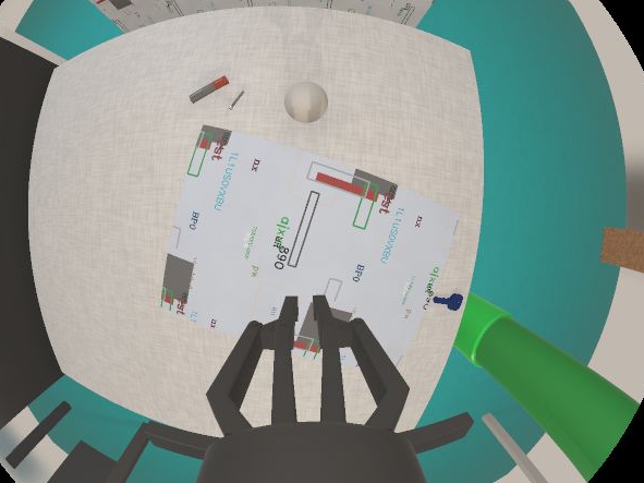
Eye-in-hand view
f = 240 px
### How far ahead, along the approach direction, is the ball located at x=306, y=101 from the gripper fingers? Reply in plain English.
The ball located at x=306, y=101 is 1.6 inches ahead.

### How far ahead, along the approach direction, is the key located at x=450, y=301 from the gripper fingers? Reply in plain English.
The key located at x=450, y=301 is 2.9 inches ahead.

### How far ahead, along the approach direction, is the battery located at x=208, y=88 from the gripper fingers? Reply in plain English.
The battery located at x=208, y=88 is 2.7 inches ahead.

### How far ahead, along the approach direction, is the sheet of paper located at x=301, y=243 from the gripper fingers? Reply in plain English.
The sheet of paper located at x=301, y=243 is 3.0 inches ahead.

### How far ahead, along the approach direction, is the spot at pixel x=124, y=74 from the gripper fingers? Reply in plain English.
The spot at pixel x=124, y=74 is 3.1 inches ahead.

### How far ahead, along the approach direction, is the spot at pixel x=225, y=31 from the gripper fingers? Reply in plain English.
The spot at pixel x=225, y=31 is 3.3 inches ahead.

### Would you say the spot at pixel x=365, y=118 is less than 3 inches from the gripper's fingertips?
No

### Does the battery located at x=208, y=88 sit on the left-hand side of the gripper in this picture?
Yes

